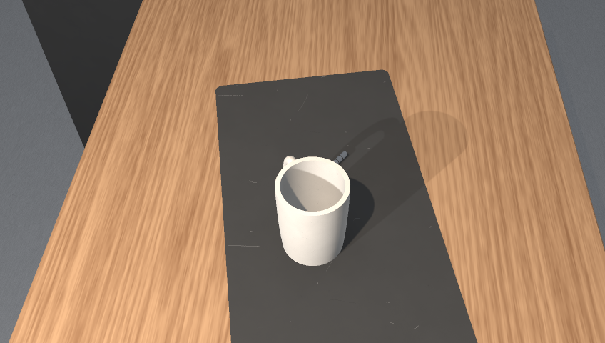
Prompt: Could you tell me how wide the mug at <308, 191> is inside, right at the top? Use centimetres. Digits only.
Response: 6.1

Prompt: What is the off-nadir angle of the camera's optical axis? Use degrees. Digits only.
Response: 40

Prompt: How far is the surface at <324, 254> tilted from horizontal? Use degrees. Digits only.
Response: 86

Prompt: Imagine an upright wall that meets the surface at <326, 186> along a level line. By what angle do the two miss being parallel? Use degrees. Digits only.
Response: 1

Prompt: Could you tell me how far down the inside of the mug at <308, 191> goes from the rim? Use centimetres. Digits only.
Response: 8.8

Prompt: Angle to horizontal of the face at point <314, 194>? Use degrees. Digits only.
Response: 88

